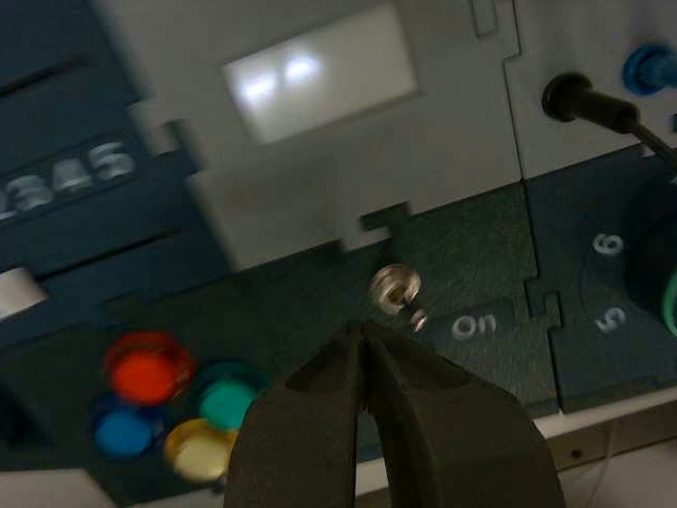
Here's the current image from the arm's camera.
> From the camera, how far is pixel (62, 389)? No need to be exact. Spell it out.
eighteen centimetres
> Is pixel (157, 301) more in the foreground than pixel (204, 95)? (yes/no)
no
> Say how far the top switch at (397, 290) is from pixel (405, 373). No need to be exact. Spell it out.
six centimetres
